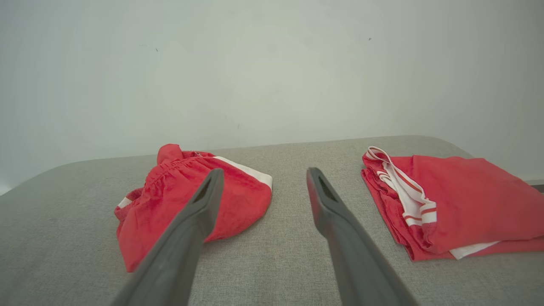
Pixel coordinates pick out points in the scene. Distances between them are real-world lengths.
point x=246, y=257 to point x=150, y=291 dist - 7.3 inches
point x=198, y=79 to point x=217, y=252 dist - 20.7 inches
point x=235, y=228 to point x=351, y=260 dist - 7.5 inches
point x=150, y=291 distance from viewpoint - 2.1 inches
